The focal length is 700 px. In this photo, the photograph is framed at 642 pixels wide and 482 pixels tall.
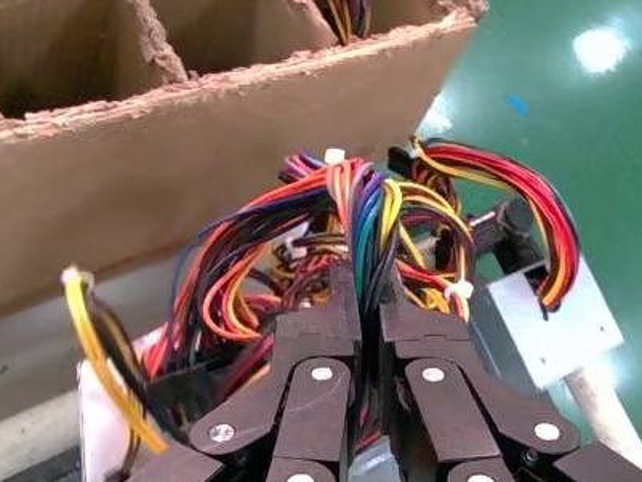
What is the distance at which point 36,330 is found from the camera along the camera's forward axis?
20.31 inches

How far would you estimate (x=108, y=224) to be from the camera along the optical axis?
0.378 m

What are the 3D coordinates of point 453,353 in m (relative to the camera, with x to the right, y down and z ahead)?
(0.023, 0.020, 0.123)

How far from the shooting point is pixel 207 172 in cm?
38.4

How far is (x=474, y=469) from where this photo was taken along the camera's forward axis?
3.60 inches

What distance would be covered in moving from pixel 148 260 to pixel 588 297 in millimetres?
285

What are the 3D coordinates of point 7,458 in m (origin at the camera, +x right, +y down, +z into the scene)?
(-0.153, 0.106, 0.334)

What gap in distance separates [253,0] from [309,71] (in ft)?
0.332

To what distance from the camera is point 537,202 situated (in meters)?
0.408

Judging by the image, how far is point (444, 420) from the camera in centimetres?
10.2

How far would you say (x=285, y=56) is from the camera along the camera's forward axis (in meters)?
0.435

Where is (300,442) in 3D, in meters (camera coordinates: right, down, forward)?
(-0.003, 0.029, 0.097)

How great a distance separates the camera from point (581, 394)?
1.613 feet

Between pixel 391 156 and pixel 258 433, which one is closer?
pixel 258 433

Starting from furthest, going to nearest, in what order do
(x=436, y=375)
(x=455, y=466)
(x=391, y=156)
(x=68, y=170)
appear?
1. (x=391, y=156)
2. (x=68, y=170)
3. (x=436, y=375)
4. (x=455, y=466)

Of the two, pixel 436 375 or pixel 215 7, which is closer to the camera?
pixel 436 375

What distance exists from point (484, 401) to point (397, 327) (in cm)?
2.9

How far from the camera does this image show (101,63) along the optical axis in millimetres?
422

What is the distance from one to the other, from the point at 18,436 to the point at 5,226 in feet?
0.339

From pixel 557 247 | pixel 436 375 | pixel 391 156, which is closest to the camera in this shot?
pixel 436 375

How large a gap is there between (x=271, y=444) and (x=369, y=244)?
0.061m

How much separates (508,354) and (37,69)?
31.2 centimetres

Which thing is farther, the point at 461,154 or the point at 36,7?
the point at 461,154
